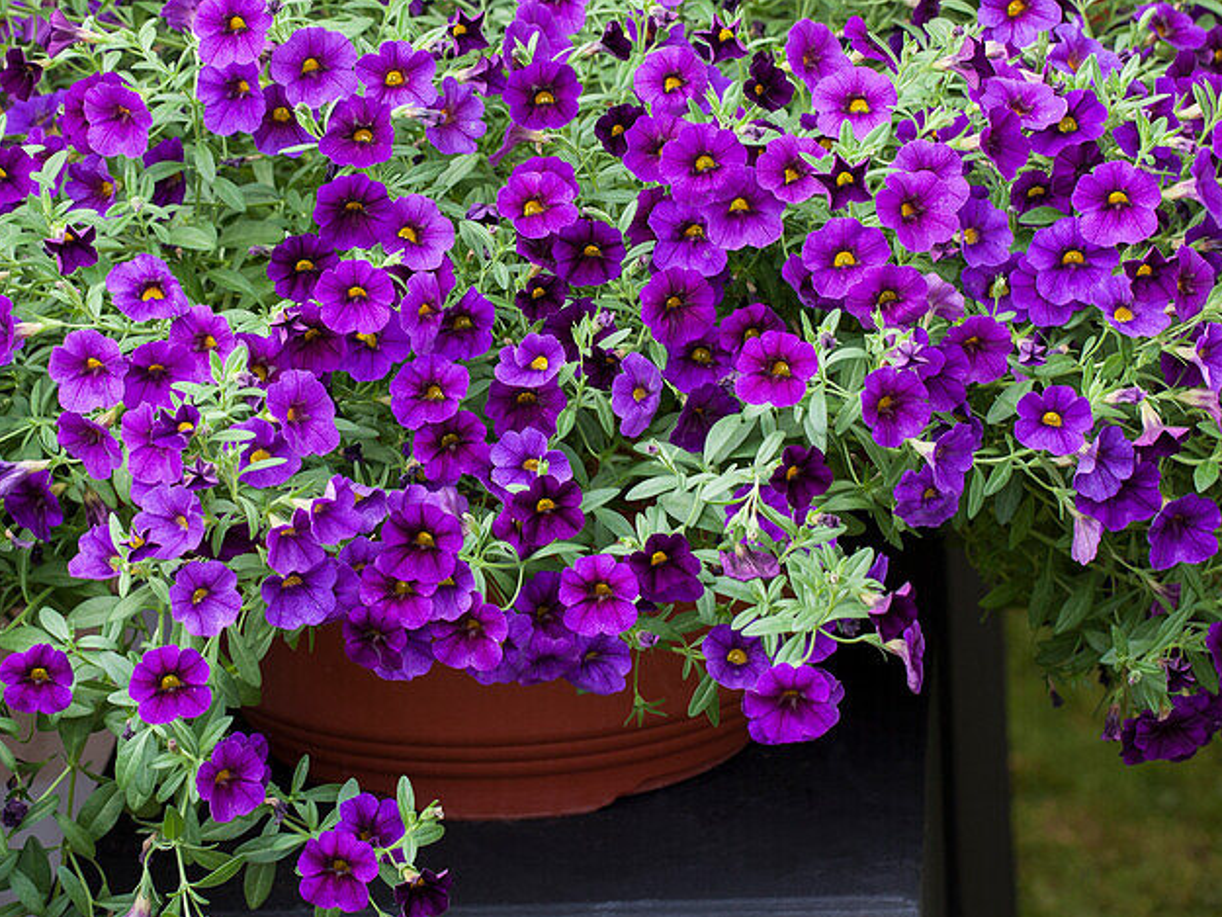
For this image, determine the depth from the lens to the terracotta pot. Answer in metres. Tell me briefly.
1.32 m.
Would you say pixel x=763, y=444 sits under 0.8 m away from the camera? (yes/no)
No.
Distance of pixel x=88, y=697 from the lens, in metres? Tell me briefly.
Roughly 1.23 m.
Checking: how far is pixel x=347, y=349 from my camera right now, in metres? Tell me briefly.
It's about 1.26 m away.
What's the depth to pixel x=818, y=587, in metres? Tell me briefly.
It's about 1.22 m away.
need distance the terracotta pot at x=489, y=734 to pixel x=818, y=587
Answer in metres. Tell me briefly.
It comes to 0.17 m.
